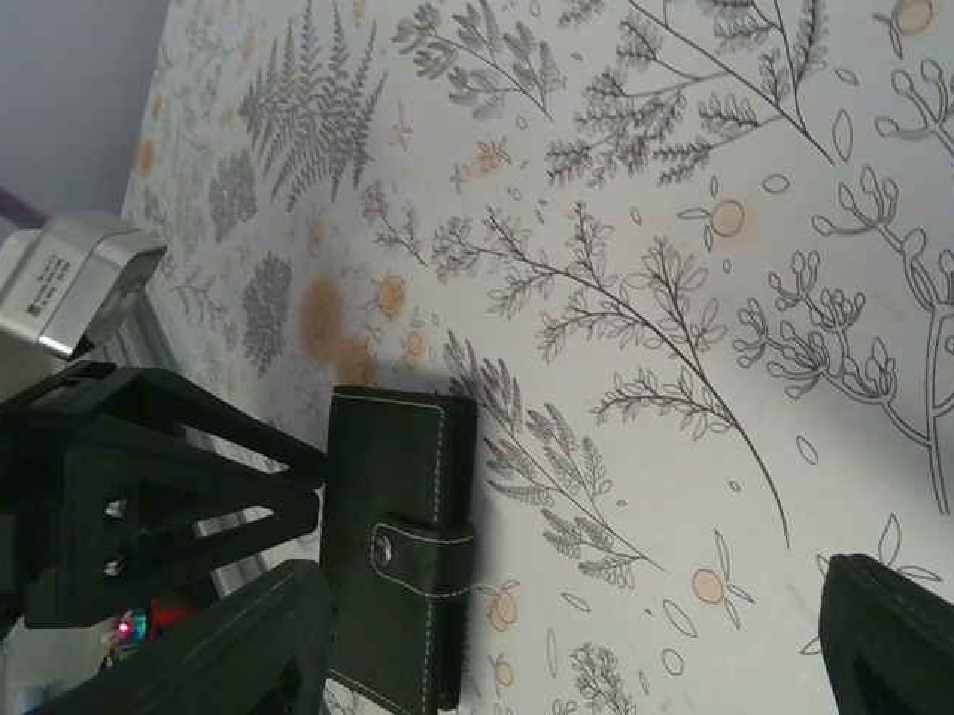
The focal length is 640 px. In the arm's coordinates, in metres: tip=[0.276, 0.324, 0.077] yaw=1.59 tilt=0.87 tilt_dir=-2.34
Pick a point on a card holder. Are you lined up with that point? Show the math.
Card holder: at (398, 536)
Going straight down, the gripper lands at: (775, 540)
Offset right in the picture ≈ -0.120 m
Offset up in the picture ≈ -0.008 m
Picture right, in the arm's axes = (cos(yaw), sin(yaw)) = (cos(1.59), sin(1.59)) = (-0.019, 1.000)
Picture up, in the arm's axes = (-sin(yaw), cos(yaw)) = (-1.000, -0.019)
Move = offset right * picture right + offset up * picture up = -0.120 * (-0.019, 1.000) + (-0.008) * (-1.000, -0.019) = (0.010, -0.120) m
Goal = tip + move = (0.276, 0.324) + (0.010, -0.120) = (0.286, 0.204) m
Distance to move = sqrt(0.010^2 + (-0.120)^2) = 0.120 m
Lined up (within 0.02 m)? 0.120 >= 0.02, so no
